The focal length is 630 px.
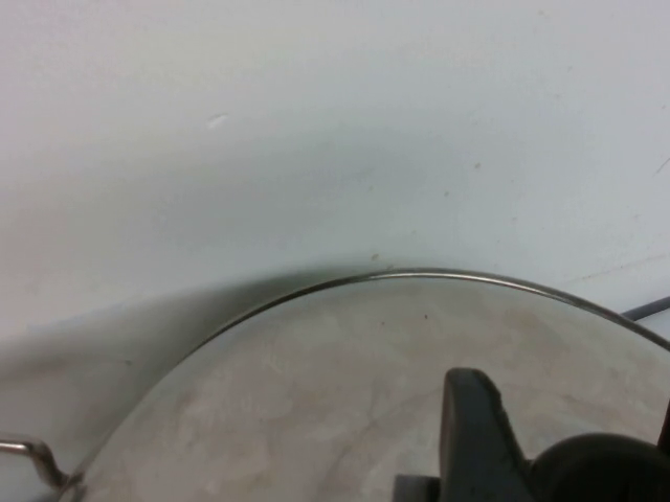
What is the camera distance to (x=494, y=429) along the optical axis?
8.9 cm

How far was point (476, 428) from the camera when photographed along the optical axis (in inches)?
3.51
